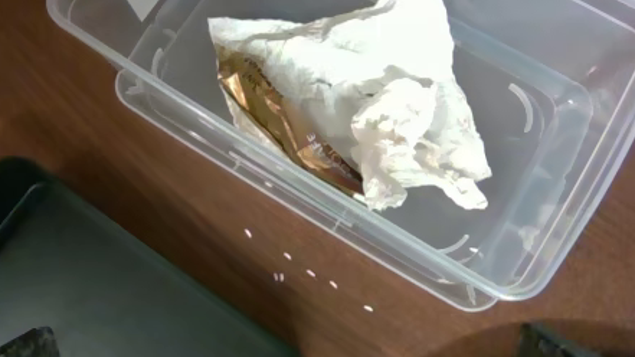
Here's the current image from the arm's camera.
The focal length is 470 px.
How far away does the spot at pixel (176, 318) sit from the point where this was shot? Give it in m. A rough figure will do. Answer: 0.32 metres.
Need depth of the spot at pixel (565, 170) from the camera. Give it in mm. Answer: 345 millimetres.
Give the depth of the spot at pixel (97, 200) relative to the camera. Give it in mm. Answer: 343 millimetres.
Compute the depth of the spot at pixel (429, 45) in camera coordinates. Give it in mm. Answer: 348 millimetres.
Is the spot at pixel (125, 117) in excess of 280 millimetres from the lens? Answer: Yes.
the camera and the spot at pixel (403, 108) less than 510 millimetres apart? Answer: Yes.
